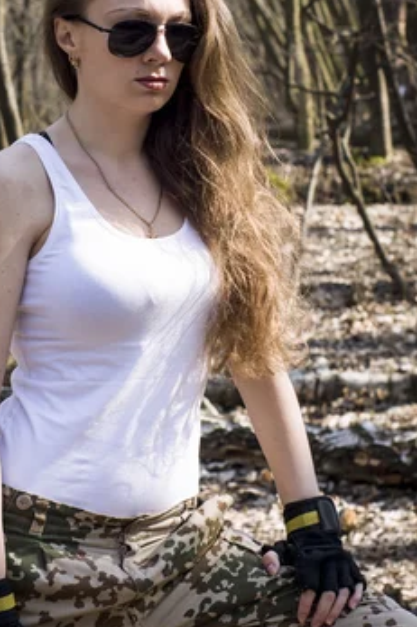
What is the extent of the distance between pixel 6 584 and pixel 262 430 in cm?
68

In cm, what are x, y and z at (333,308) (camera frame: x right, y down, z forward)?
(94, -4, 921)

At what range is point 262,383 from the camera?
2.60m

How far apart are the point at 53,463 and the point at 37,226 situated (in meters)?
0.45

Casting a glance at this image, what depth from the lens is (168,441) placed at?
2.41 meters

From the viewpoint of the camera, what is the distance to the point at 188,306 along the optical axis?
7.85 feet

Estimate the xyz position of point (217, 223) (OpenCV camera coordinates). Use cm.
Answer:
(2, -19, 253)

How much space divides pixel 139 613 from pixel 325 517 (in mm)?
451

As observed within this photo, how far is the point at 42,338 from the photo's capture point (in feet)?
7.52

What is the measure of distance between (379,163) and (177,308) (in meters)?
11.1

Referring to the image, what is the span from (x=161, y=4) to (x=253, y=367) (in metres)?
0.77

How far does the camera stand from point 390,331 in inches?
332

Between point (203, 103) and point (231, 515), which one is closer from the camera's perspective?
point (203, 103)

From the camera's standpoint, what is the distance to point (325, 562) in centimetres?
242

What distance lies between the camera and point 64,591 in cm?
226

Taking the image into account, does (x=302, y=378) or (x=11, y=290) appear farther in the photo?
(x=302, y=378)

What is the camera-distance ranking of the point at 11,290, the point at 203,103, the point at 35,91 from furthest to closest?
the point at 35,91, the point at 203,103, the point at 11,290

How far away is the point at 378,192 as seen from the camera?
12522 mm

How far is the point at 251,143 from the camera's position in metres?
2.67

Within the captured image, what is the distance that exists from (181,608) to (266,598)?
17cm

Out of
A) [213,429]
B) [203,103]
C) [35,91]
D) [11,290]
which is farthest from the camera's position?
[35,91]

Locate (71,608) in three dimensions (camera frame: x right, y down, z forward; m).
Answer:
(-0.25, 0.54, 2.27)

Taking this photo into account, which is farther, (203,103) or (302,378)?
(302,378)
